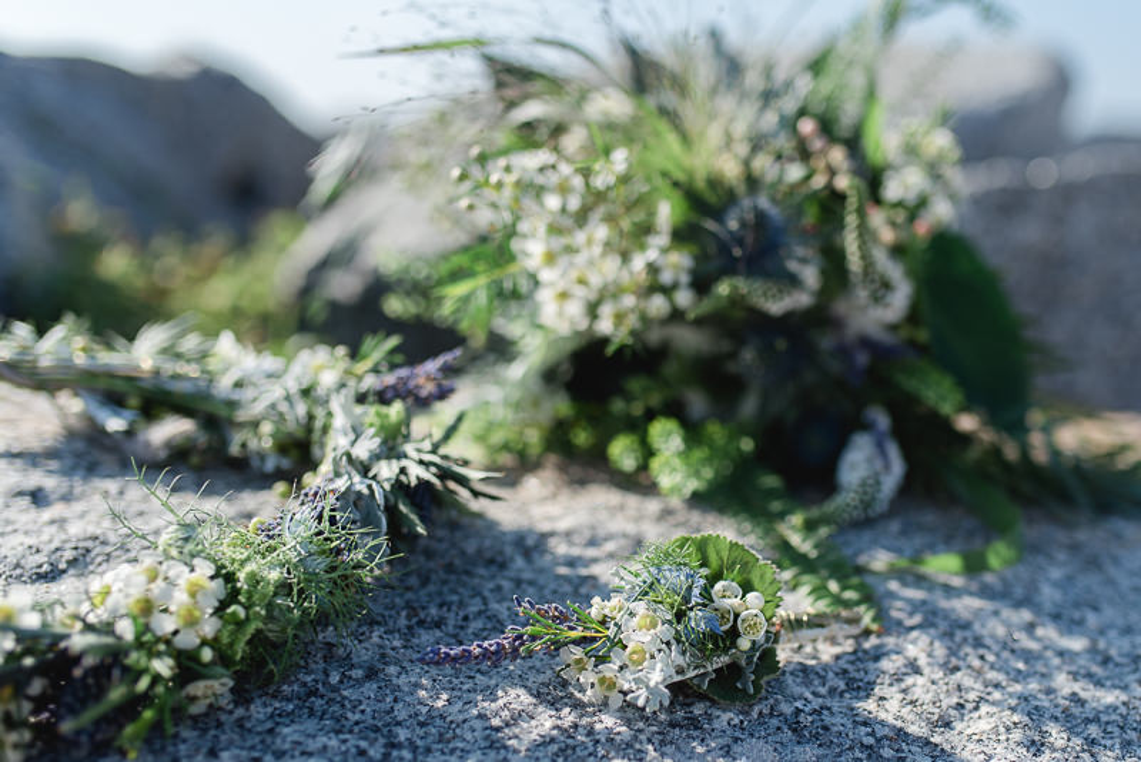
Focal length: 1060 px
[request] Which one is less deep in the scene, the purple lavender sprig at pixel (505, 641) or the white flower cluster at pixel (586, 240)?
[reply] purple lavender sprig
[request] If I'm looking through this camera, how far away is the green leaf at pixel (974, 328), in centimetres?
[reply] 49.8
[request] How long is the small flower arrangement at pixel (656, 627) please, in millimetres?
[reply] 110
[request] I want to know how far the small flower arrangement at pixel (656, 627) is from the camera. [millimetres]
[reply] 319
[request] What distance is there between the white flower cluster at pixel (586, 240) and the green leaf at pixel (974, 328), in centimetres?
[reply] 20.0
